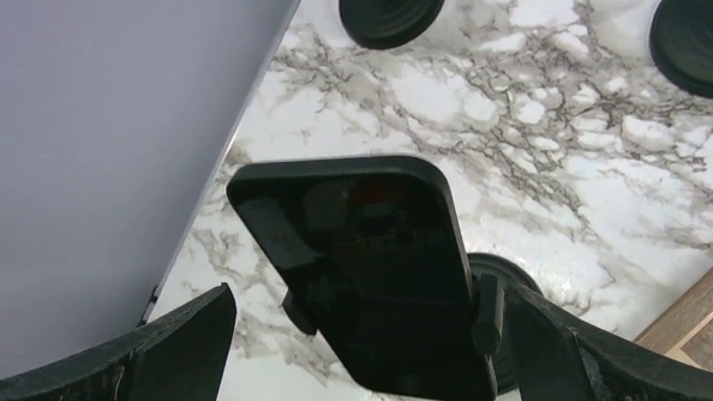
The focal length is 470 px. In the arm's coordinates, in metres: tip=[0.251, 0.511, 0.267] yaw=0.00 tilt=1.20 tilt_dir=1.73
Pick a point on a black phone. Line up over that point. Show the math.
Black phone: pixel (358, 233)
Going straight down, the gripper lands at: (395, 308)
Gap right in the image ≈ 0.001 m
Gap up in the image ≈ 0.019 m
Image right, in the arm's axes = (cos(yaw), sin(yaw)) = (cos(0.00), sin(0.00)) = (1.000, 0.000)
Image up, in the arm's axes = (-sin(yaw), cos(yaw)) = (0.000, 1.000)
Move = gap right × image right + gap up × image up = 0.001 × (1.000, 0.000) + 0.019 × (0.000, 1.000) = (0.001, 0.019) m
Target = tip + move = (0.251, 0.511) + (0.001, 0.019) = (0.252, 0.530) m
Distance to move = √(0.001² + 0.019²) = 0.019 m
Lined up before the move (within 0.02 m)? 0.019 < 0.02, so yes
